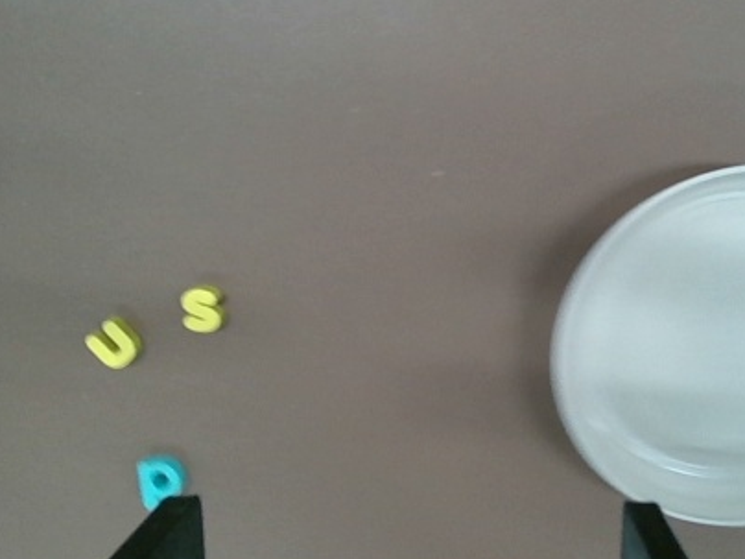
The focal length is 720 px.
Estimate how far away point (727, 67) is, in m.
0.35
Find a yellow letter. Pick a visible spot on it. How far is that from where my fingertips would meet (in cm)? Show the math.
Where the fingertips would meet: at (418, 517), depth: about 16.4 cm
Yellow letter: at (200, 301), depth: about 38.7 cm
Ahead = object depth - fingertip depth = 38.7 - 16.4 = 22.3 cm
Right of the fingertips: about -13.3 cm
Down from the fingertips: about -3.6 cm
Total distance = sqrt(ahead^2 + right^2 + down^2) = sqrt(22.3^2 + (-13.3)^2 + (-3.6)^2) = 26.2 cm
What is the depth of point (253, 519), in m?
0.43
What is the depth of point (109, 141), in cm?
37.4
